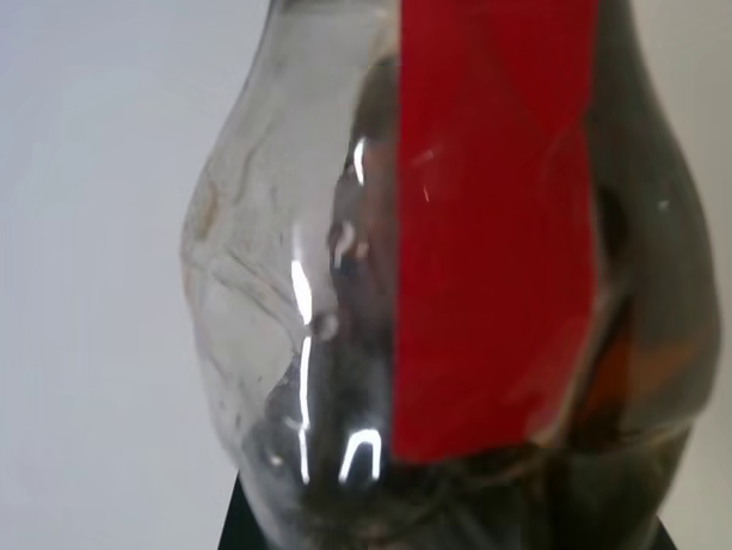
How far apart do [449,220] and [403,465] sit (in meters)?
0.112

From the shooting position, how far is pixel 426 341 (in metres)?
0.153

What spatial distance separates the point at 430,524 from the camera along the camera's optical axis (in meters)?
0.060

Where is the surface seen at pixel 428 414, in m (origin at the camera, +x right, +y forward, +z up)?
(0.013, 0.096, -0.029)

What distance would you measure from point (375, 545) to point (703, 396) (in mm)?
182

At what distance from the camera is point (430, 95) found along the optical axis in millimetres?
170

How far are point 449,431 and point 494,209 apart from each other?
0.105 meters

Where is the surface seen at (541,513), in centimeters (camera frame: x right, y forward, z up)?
(2.2, 5.9, -3.0)

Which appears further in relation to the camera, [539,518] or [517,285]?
[517,285]

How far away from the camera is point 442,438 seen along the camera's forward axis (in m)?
0.076

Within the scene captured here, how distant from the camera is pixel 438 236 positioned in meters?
0.162

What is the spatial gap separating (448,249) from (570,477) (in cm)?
10.4

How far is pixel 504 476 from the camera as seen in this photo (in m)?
0.061

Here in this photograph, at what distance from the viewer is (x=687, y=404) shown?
0.177m

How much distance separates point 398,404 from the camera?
97mm

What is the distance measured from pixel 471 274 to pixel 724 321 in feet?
0.452

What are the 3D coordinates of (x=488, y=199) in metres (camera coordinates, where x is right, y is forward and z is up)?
(0.044, 0.169, 0.027)

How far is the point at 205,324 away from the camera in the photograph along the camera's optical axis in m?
0.198
